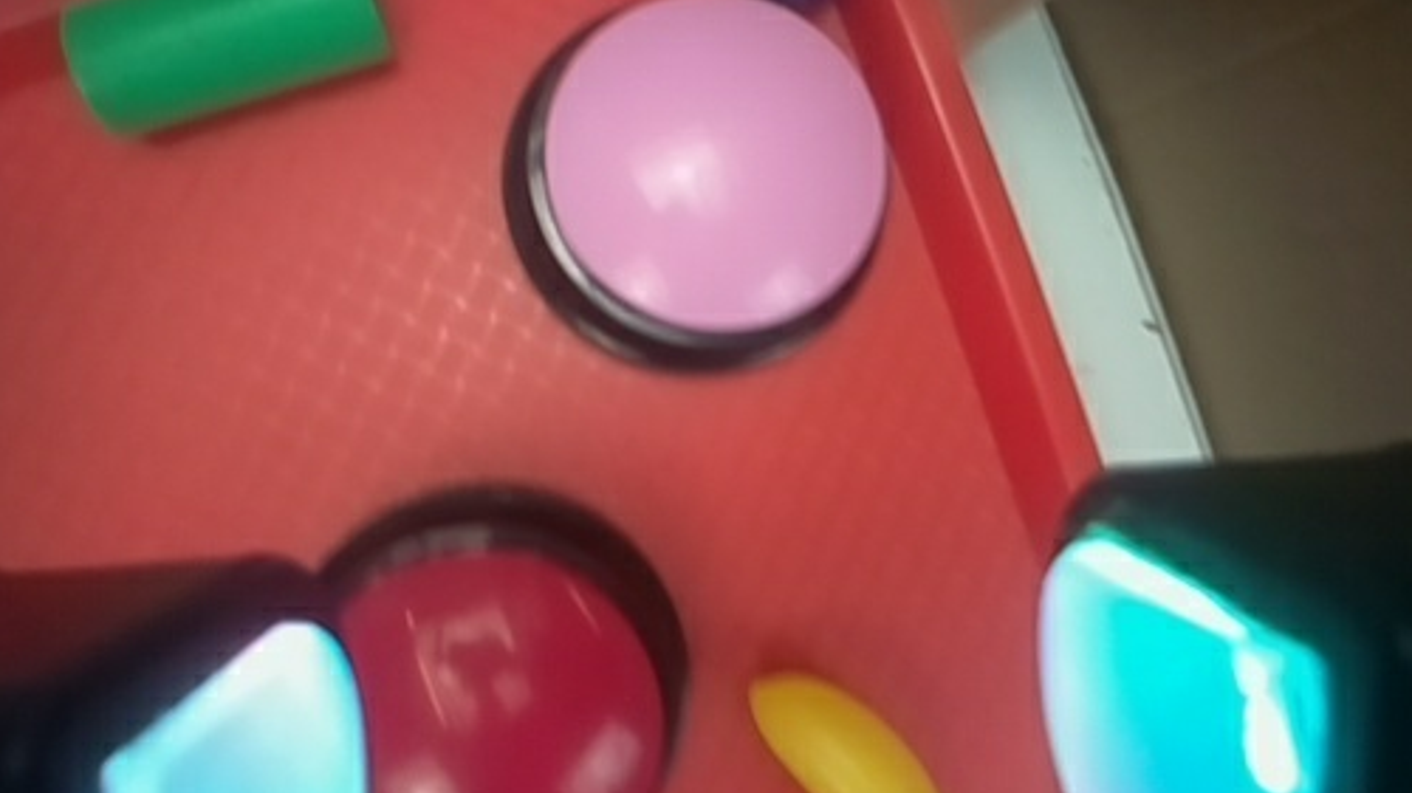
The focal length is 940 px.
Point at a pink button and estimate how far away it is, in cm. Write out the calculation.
Position in the image: (701, 165)
Opposite edges: (582, 41), (836, 295)
Apparent span = √((836 - 582)² + (295 - 41)²) = 359 px
Physical span ≈ 7.2 cm
Depth = focal length · physical span / apparent span = 940 · 7.2 / 359 = 18.9 cm
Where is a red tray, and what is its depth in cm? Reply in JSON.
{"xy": [972, 244], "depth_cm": 21.8}
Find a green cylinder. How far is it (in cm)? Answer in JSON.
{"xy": [227, 26], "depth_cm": 18.4}
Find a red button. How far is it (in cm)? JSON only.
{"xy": [492, 718], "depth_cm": 16.2}
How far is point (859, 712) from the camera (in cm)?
19.7
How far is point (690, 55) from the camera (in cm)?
18.7
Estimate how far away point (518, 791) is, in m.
0.16
